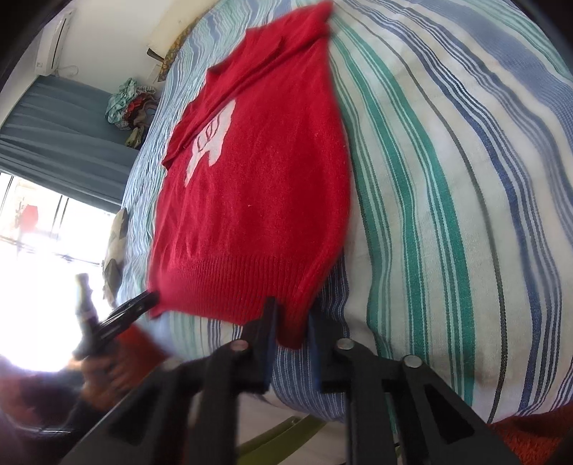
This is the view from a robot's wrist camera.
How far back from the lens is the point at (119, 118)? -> Somewhere near 1.443 m.
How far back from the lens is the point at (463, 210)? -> Somewhere near 0.070 m.
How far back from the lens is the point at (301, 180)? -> Somewhere near 0.124 m.
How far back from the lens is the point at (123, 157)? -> Somewhere near 1.489 m.
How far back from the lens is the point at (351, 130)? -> Somewhere near 0.116 m.
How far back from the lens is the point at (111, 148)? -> Somewhere near 1.394 m.
